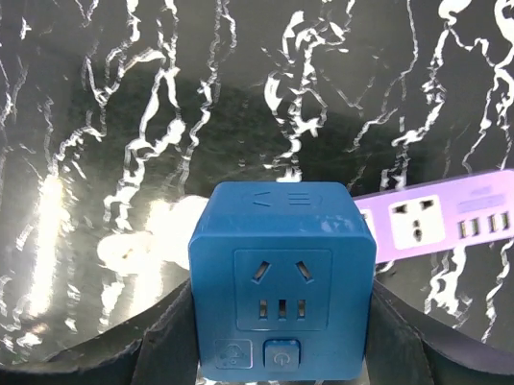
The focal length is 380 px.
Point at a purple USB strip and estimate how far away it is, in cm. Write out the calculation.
Location: (478, 208)
Edges: (437, 182), (450, 248)
Apparent size = √((450 - 437)² + (248 - 182)²) = 67 px
Actual size ≈ 4.9 cm
Depth = focal length · actual size / apparent size = 380 · 4.9 / 67 = 27.8 cm
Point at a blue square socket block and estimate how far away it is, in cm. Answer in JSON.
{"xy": [281, 252], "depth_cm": 11.5}
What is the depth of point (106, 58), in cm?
31.8
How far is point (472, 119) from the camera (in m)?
0.29
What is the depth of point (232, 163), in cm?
31.9
